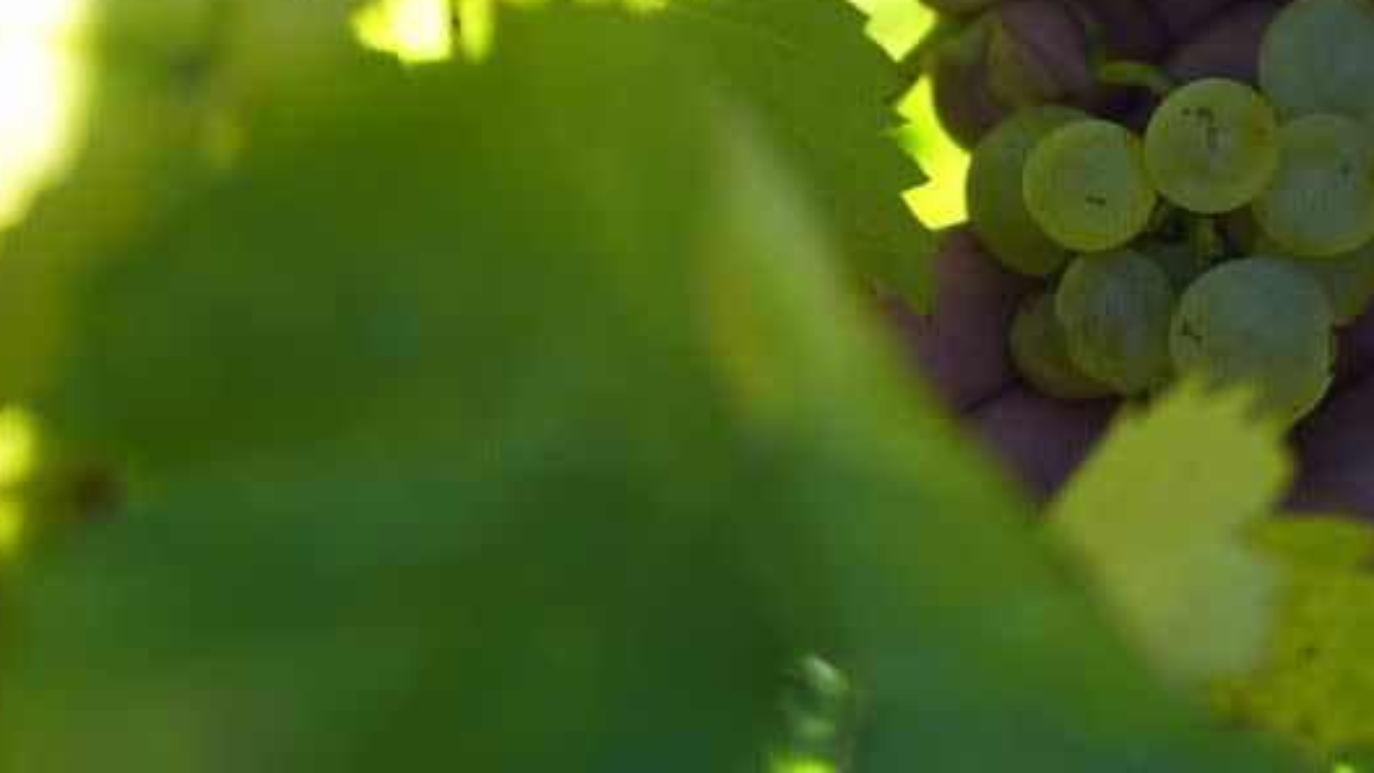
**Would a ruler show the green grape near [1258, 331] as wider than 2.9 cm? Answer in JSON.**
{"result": false}

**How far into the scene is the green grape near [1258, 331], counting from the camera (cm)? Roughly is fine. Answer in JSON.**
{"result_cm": 32}

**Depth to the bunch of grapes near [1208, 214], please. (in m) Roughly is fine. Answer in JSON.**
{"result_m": 0.34}

